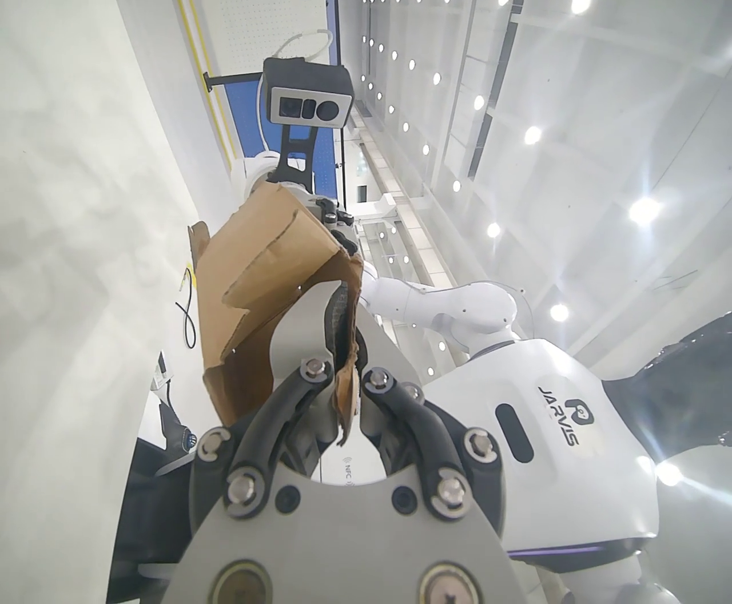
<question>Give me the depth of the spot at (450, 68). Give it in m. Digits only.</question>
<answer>4.92</answer>
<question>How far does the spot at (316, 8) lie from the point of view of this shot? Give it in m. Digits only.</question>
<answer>1.90</answer>
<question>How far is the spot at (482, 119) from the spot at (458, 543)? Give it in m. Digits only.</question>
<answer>6.22</answer>
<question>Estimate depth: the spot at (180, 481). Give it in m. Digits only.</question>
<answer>0.63</answer>
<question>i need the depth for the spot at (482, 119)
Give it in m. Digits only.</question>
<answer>4.70</answer>
